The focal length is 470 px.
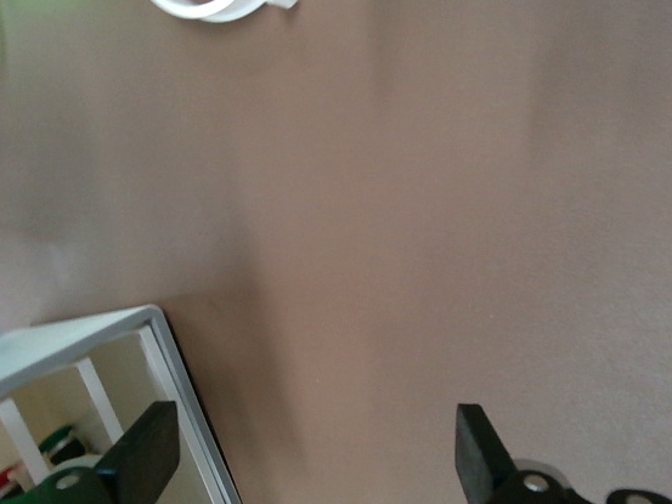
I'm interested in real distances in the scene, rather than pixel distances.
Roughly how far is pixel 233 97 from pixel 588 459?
1.133 feet

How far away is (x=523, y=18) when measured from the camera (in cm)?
23.6

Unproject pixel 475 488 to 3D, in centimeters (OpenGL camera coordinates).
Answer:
(3.8, -6.4, -12.6)

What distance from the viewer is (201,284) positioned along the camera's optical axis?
1.462ft

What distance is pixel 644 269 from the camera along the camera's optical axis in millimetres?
239

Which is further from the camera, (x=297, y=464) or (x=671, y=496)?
(x=297, y=464)

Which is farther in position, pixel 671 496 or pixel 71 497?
pixel 671 496

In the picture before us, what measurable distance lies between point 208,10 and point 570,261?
278mm

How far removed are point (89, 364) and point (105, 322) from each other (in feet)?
0.158

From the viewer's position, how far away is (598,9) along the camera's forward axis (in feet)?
0.713

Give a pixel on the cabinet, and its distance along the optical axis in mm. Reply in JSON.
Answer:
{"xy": [159, 332], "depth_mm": 478}

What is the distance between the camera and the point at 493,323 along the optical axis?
11.59 inches

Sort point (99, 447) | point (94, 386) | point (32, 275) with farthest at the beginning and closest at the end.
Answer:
1. point (32, 275)
2. point (99, 447)
3. point (94, 386)

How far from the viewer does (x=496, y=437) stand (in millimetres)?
127

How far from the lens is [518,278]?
277mm

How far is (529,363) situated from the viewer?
0.289m

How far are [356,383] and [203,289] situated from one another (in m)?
0.172

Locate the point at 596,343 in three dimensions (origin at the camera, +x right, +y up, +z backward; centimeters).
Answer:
(14.8, -5.2, -26.3)
